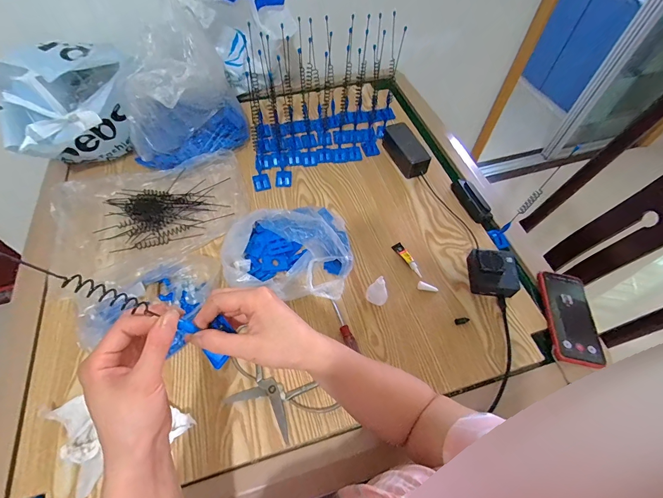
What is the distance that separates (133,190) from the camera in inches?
27.03

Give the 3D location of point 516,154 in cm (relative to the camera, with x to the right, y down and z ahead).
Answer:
(120.5, -61.1, 214.3)

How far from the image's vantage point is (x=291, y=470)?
17.39 inches

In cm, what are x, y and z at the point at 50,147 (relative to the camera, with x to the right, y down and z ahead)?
(-51.3, -18.5, 60.2)

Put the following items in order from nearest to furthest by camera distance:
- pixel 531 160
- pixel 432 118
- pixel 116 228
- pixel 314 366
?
pixel 314 366
pixel 116 228
pixel 432 118
pixel 531 160

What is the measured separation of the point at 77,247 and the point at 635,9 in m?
2.542

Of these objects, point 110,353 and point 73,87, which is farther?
point 73,87

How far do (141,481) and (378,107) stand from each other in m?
0.815

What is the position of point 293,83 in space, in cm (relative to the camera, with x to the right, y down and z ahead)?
(-8.4, -36.9, 73.4)

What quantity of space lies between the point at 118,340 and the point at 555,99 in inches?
114.06

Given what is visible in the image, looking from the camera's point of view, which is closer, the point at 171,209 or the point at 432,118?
the point at 171,209

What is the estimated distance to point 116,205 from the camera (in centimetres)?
66.1

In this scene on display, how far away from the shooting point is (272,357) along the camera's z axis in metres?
0.289

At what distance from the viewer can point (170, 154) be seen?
0.675 metres

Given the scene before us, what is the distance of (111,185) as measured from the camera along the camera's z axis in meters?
0.694

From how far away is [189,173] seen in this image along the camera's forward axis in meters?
0.715

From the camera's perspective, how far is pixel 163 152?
0.665 meters

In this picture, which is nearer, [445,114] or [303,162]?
[303,162]

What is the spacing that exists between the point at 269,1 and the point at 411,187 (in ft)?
1.642

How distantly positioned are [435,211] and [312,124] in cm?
35.9

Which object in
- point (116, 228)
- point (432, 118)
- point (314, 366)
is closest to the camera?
point (314, 366)

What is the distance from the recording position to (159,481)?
0.266m

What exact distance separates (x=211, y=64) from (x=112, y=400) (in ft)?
2.189
